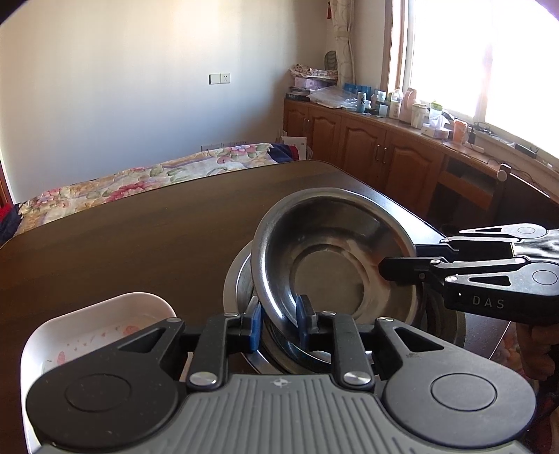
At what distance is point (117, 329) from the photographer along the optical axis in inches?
6.69

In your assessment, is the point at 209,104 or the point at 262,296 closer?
the point at 262,296

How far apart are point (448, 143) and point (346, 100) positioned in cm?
81.7

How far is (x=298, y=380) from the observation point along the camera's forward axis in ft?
0.20

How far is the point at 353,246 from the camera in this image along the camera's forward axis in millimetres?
207

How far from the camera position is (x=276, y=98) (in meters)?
2.00

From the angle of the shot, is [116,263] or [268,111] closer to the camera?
[116,263]

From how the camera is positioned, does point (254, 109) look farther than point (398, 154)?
Yes

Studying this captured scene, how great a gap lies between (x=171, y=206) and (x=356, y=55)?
2049 millimetres

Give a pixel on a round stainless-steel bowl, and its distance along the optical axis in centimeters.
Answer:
[335, 258], 20.6 centimeters

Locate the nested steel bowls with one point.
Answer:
(241, 279)

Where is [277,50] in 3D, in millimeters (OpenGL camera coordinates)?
(-33, 1610, -1746)

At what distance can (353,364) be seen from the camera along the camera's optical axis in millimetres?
66

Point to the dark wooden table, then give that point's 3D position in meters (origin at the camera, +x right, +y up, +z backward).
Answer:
(139, 238), at (-0.176, 0.005, -0.287)

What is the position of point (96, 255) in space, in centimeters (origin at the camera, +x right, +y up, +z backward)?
(-22.4, -1.5, -25.5)

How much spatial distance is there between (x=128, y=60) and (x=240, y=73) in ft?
2.96

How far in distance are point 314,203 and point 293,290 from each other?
0.217 ft

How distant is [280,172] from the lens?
0.46 meters

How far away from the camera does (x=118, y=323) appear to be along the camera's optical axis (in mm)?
172

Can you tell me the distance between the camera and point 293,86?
6.368 feet
